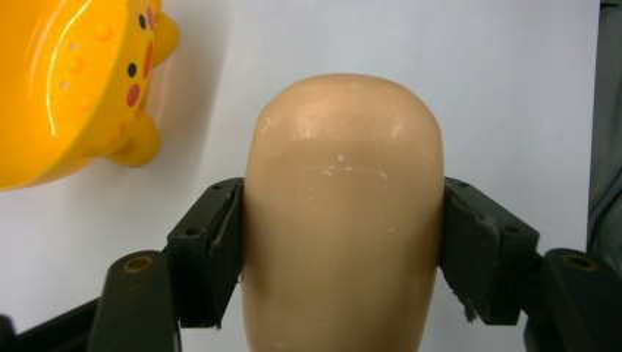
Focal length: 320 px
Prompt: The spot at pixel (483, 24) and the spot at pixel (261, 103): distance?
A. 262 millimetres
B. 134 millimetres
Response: B

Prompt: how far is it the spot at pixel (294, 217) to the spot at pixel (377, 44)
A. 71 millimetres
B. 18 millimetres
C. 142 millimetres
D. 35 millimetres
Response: C

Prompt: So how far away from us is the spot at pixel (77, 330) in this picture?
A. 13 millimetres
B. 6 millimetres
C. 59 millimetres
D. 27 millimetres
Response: C

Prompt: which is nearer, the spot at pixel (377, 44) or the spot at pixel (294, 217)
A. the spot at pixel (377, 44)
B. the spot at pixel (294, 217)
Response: B

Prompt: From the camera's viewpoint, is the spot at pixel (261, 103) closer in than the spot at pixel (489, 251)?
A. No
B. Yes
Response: A

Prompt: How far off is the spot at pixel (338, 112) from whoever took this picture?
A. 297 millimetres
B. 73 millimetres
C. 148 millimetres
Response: B

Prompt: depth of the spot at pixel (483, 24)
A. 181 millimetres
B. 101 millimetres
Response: A

